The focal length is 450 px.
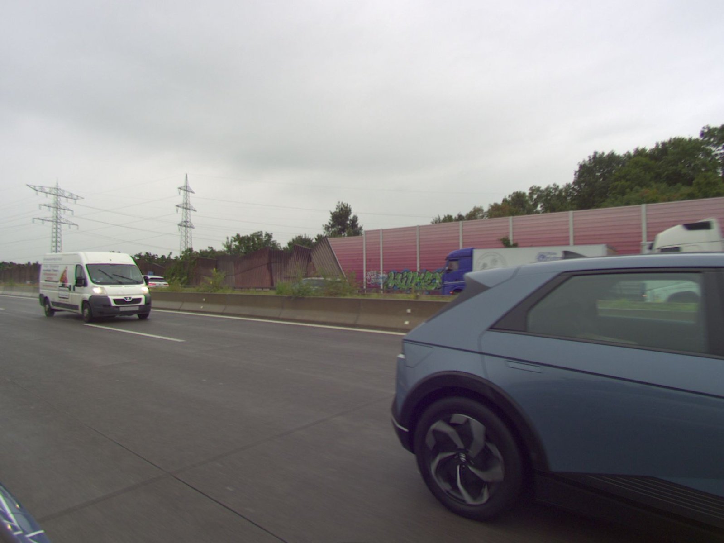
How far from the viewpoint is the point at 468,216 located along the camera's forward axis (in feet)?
126

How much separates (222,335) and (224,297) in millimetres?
6764

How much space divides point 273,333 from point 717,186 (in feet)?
93.5

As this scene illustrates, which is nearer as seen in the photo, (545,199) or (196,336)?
(196,336)

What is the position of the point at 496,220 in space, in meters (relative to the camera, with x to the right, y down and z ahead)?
(9.63, -3.59, 32.60)

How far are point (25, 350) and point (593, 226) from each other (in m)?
28.9

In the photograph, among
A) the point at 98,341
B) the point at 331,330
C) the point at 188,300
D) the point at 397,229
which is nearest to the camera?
the point at 98,341

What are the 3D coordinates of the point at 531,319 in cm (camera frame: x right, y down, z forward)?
(100, 27, 268)

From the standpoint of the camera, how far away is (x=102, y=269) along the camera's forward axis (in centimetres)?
1845

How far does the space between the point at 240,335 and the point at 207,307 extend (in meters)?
7.71

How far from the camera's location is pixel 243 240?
6558 centimetres

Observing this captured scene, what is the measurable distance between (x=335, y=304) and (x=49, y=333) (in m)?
8.16

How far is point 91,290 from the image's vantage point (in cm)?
1719

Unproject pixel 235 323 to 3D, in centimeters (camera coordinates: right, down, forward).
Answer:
(-413, 164, 1470)

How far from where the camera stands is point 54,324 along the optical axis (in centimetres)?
1511

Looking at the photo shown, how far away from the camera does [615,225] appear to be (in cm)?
2748

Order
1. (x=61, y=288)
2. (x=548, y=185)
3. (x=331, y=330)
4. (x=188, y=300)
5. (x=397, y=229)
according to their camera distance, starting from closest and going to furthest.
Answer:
(x=331, y=330) < (x=61, y=288) < (x=188, y=300) < (x=397, y=229) < (x=548, y=185)

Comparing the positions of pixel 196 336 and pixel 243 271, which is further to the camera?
pixel 243 271

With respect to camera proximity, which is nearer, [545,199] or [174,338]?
[174,338]

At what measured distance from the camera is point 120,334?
11987 millimetres

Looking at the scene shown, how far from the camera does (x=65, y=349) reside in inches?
383

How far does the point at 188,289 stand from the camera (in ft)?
79.2

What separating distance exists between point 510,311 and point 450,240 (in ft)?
109
